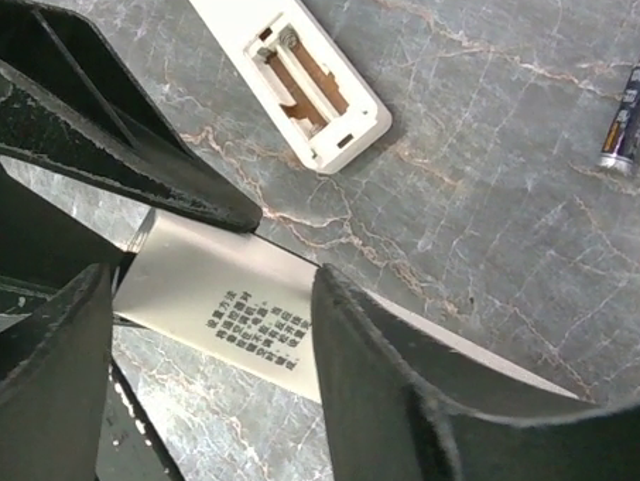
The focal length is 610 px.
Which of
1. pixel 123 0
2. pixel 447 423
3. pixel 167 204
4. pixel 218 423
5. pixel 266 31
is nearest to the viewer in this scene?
pixel 447 423

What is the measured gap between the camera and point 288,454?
0.256 metres

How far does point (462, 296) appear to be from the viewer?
0.232 metres

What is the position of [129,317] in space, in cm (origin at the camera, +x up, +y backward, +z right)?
(-1.9, -14.9, -4.8)

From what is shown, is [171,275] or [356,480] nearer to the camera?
[356,480]

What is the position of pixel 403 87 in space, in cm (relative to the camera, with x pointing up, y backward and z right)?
(6.0, -24.2, 3.1)

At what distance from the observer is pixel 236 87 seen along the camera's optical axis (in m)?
0.271

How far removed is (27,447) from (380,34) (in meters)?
0.210

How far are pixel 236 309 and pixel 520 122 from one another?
0.131m

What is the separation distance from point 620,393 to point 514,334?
0.034m

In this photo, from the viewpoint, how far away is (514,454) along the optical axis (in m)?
0.054

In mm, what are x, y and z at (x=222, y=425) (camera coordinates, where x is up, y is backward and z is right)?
(-80, -268, -43)

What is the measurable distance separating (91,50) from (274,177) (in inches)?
4.46

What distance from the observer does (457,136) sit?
234 millimetres

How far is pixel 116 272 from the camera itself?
0.153m

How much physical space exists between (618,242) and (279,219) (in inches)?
4.80

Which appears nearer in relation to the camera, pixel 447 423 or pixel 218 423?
pixel 447 423

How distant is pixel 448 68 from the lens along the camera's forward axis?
0.236m

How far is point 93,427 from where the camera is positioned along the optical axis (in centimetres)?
11.9

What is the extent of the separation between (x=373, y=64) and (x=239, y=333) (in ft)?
0.453

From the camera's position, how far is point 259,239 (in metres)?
0.164

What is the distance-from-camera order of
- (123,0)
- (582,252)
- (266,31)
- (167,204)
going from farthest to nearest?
(123,0) > (266,31) > (582,252) > (167,204)

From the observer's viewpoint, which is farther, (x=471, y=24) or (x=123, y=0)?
(x=123, y=0)
